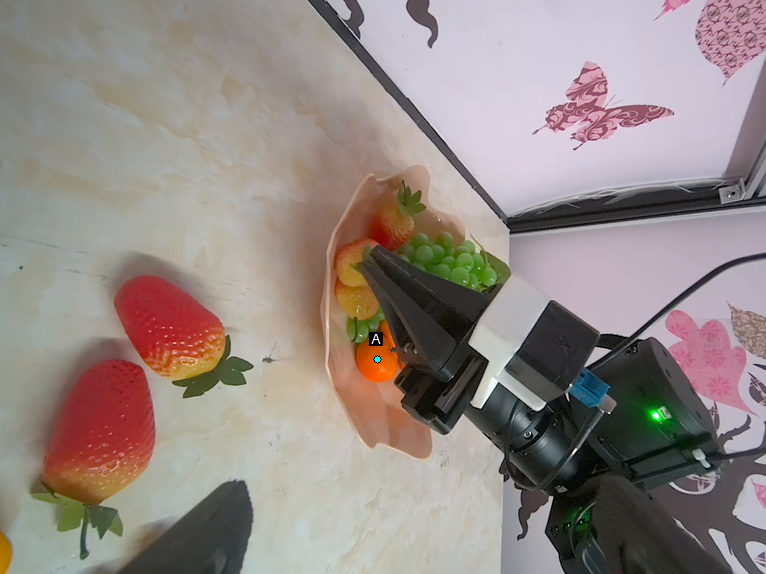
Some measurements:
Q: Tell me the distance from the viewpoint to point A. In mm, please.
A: 339
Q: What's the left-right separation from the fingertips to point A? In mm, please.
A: 37 to the left
